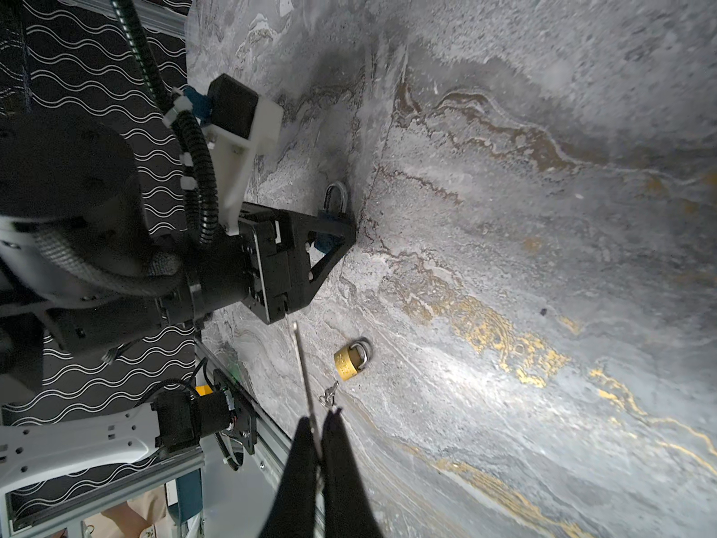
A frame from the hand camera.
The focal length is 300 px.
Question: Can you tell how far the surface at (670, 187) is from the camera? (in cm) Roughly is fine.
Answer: 13 centimetres

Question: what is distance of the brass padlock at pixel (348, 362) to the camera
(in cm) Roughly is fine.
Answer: 27 centimetres

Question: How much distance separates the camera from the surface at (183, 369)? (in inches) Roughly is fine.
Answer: 29 inches

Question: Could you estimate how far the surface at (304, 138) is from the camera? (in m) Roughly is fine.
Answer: 0.31 metres

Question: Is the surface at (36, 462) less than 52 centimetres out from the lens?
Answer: Yes

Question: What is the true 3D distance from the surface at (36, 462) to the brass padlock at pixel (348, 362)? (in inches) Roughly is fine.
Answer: 14 inches

